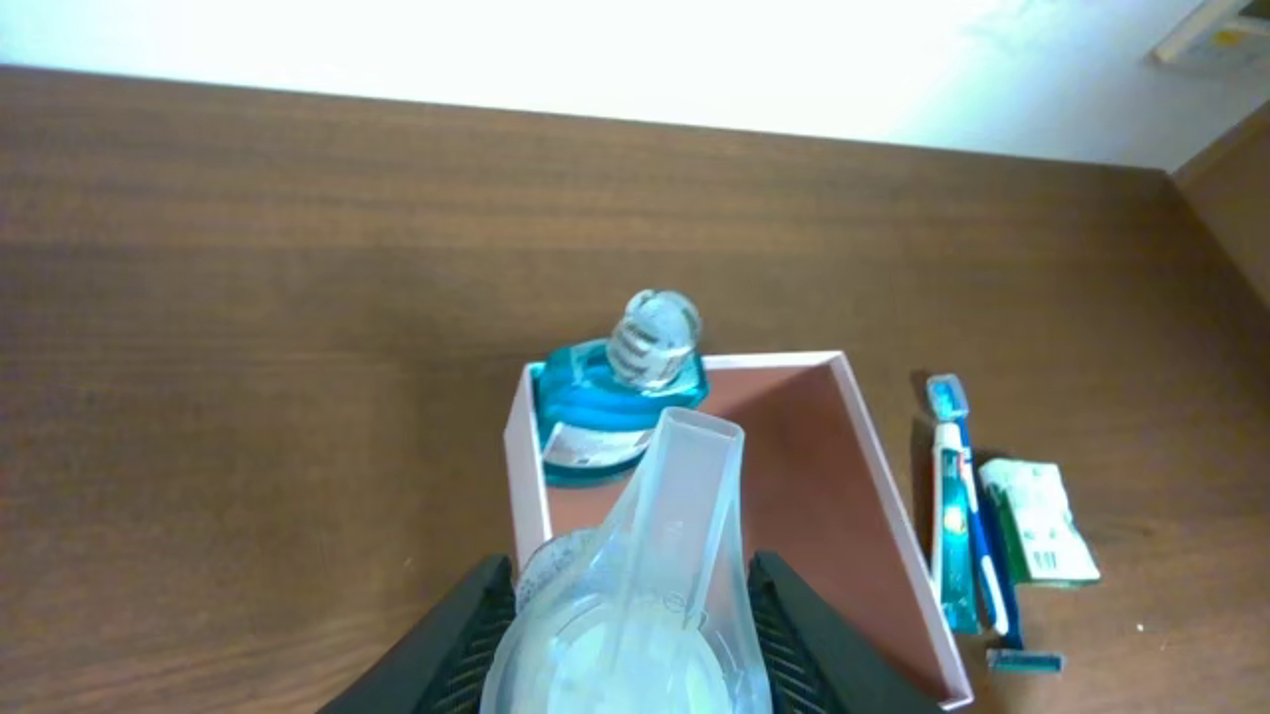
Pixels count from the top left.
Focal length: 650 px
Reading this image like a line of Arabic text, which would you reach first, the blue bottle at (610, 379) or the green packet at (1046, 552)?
the green packet
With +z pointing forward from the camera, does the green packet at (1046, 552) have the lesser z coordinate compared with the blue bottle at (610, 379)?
no
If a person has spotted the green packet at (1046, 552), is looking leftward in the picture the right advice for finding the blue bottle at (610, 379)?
yes
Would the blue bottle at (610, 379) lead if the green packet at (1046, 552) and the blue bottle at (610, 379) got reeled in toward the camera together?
yes
